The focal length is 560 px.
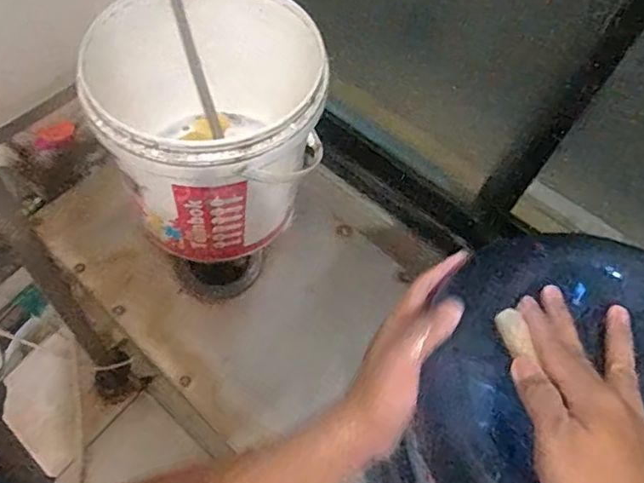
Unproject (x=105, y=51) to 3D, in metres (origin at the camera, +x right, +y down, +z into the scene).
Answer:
(-0.303, -0.266, 0.735)

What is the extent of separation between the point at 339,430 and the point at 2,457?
4.596 ft

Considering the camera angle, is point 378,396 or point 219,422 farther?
point 219,422

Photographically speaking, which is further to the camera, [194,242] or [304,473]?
[194,242]

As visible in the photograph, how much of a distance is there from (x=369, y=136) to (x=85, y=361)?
944mm

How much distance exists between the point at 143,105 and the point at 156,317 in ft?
1.079

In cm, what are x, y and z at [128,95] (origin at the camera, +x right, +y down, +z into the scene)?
(-29.7, -22.4, 81.5)

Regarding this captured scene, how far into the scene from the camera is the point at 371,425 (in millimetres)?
437

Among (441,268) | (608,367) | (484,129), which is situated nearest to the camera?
(608,367)

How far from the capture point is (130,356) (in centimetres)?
139.3

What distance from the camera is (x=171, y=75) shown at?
0.839 metres

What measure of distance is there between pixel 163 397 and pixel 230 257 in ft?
2.456

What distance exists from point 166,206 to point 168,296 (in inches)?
7.05

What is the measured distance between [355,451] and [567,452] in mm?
151

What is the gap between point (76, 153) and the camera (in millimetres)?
1332

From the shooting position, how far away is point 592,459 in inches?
13.58

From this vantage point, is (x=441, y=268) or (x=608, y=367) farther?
(x=441, y=268)

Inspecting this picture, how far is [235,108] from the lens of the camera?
3.073 ft

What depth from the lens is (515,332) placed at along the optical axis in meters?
0.421

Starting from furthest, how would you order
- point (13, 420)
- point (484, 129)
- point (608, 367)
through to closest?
1. point (13, 420)
2. point (484, 129)
3. point (608, 367)

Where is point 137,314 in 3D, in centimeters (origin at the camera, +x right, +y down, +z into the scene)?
(-27.5, 10.7, 82.3)

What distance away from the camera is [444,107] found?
0.896m

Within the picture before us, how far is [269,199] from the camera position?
0.804 meters
